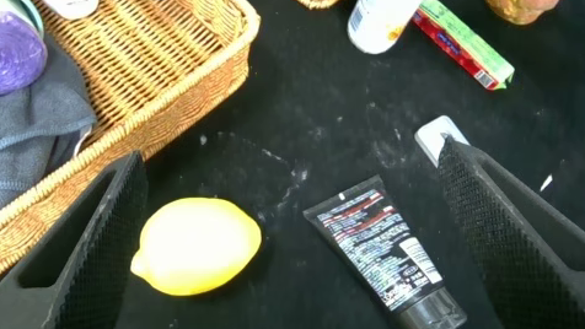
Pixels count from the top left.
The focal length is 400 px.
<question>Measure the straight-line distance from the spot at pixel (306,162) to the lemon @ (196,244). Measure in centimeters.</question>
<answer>13cm</answer>
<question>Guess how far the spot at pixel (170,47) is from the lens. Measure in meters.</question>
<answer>0.35m</answer>
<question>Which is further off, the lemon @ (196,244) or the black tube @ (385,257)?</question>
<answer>the black tube</answer>
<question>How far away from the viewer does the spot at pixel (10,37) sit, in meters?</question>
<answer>0.24m</answer>
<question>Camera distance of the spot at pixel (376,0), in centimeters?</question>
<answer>35cm</answer>
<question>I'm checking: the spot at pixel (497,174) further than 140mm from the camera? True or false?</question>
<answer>false</answer>
